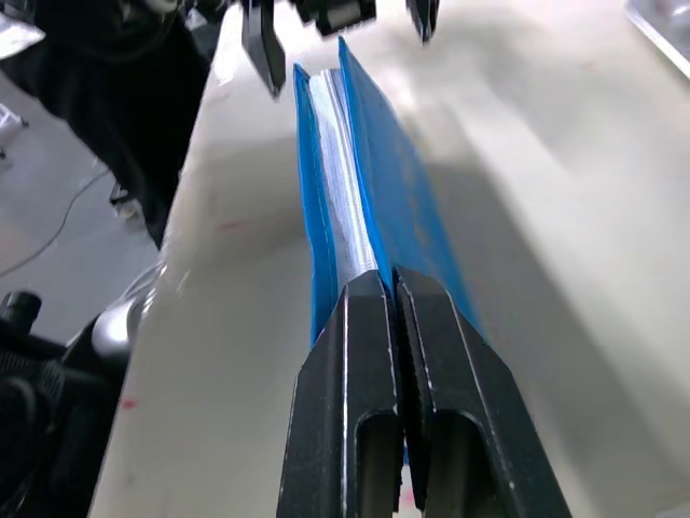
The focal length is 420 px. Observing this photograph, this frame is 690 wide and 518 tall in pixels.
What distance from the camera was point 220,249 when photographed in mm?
237

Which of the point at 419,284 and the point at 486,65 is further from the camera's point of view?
the point at 486,65

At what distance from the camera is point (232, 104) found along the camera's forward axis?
1.204 ft

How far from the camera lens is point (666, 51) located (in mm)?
243

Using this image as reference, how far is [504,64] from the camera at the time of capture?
0.928 feet

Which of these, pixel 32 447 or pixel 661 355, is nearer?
pixel 661 355

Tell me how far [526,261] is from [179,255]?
0.184m

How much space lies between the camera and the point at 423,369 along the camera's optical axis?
6.3cm

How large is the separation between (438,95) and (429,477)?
261 mm

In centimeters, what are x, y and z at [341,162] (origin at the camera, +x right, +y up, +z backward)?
(0.0, 3.0, -13.6)

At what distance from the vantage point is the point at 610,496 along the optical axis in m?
0.115

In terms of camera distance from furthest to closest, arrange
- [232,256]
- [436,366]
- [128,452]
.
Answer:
1. [232,256]
2. [128,452]
3. [436,366]

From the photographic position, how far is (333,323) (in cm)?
7.1

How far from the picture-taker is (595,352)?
0.141 m

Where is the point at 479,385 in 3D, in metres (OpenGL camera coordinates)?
(0.020, -0.019, -0.061)

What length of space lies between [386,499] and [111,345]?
366mm

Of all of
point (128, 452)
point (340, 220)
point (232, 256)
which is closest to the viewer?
point (340, 220)

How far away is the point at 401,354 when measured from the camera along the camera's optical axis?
0.232 feet

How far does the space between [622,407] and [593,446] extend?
0.016m

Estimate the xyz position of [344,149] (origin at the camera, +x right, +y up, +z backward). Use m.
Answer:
(0.001, 0.035, -0.139)

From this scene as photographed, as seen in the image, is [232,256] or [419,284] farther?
[232,256]

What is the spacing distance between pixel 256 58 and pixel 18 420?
0.269 m

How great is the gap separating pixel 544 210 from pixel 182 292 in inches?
7.16
